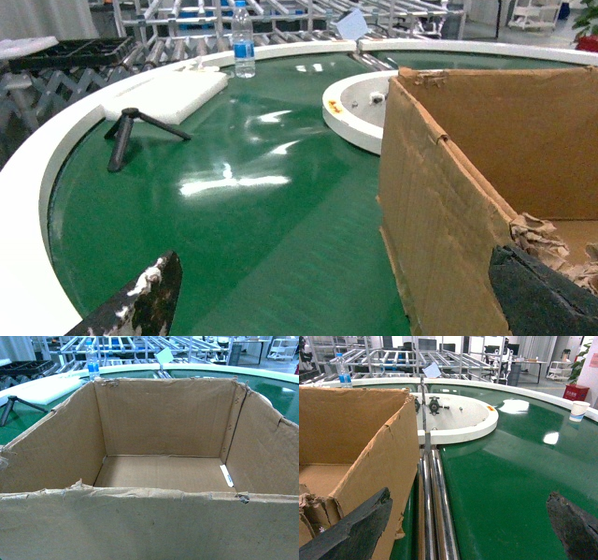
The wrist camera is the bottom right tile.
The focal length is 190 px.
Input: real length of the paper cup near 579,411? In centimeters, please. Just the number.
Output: 9.9
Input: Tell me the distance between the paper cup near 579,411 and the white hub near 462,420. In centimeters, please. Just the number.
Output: 57.6
